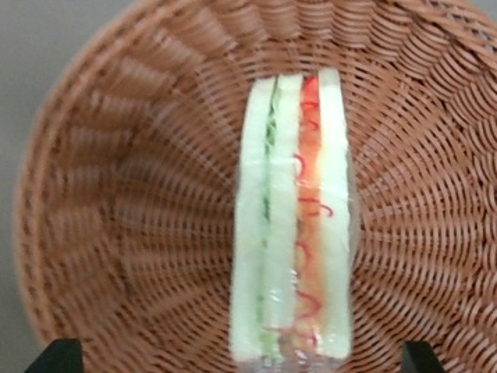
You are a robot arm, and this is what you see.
(1) Lateral shift needed to align the end effector with the basket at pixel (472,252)? Round it. Say it as you would aloud.
Solution: Five inches to the right
(2) What is the projected distance from the fingertips to the basket along the approach direction? Round it. Say it as you would aloud.
Solution: Six inches
